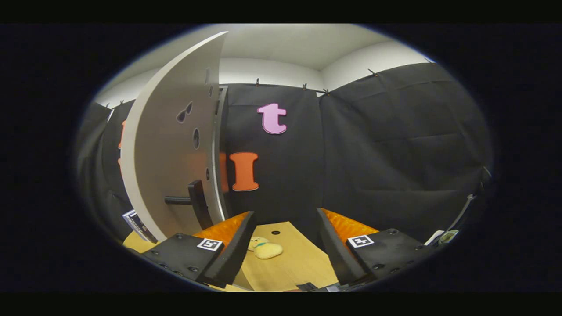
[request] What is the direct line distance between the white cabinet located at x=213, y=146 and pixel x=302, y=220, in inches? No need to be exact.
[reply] 37 inches
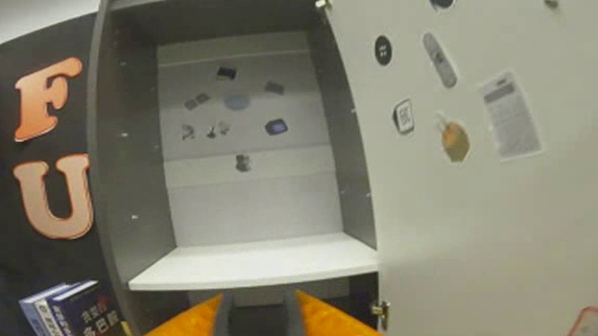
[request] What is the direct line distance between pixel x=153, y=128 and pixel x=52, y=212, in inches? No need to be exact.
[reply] 21 inches
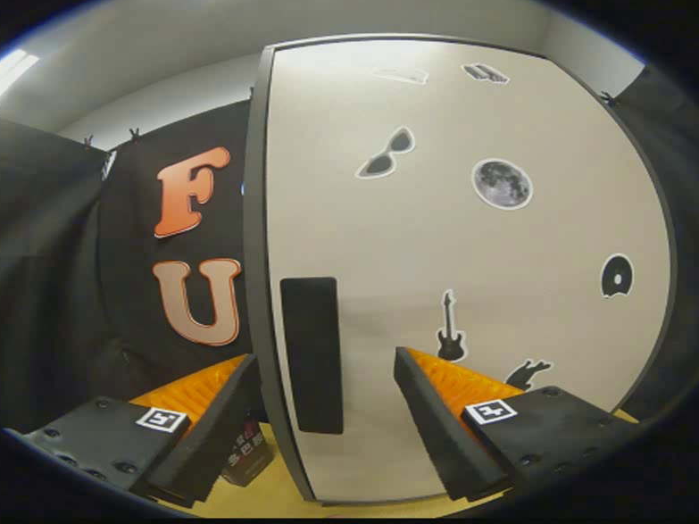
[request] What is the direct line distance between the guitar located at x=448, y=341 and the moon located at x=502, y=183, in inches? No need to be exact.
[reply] 5 inches
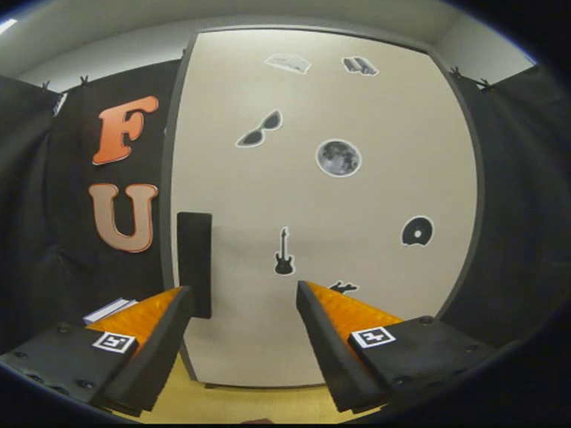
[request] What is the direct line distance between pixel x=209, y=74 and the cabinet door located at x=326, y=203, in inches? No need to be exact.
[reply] 9 inches
